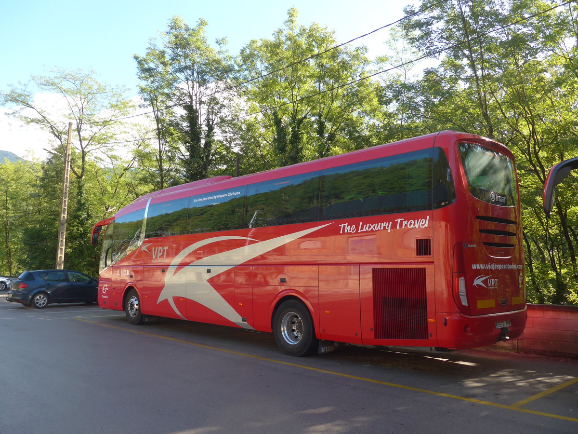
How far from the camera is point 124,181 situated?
3978 cm

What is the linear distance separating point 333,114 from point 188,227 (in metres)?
20.0

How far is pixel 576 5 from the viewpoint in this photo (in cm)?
1332

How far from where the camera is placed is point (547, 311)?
855 cm

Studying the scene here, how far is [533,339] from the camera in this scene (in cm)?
873

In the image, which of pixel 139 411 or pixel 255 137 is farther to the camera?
pixel 255 137

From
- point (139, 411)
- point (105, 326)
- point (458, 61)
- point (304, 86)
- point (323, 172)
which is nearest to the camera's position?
point (139, 411)

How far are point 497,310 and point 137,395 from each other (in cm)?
549

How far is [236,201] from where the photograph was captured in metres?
10.2

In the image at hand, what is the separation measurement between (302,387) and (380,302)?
6.23 ft

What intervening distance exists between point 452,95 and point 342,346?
11.1 m

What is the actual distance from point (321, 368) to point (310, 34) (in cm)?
2792

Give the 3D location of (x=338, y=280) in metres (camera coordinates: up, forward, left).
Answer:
(-1.14, 7.84, -0.88)

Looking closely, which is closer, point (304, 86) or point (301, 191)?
point (301, 191)

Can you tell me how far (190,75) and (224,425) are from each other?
29.9m

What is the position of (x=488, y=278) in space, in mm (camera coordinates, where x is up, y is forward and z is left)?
(-955, 6781, -3072)

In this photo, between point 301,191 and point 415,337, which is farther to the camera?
point 301,191

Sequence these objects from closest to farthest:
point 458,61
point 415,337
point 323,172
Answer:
point 415,337, point 323,172, point 458,61

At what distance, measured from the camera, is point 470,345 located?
6.43 meters

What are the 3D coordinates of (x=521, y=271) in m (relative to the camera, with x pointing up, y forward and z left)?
(-0.94, 7.64, -4.04)

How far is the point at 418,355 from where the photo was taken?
345 inches

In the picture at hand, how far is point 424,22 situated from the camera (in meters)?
16.6

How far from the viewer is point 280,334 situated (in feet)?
29.1
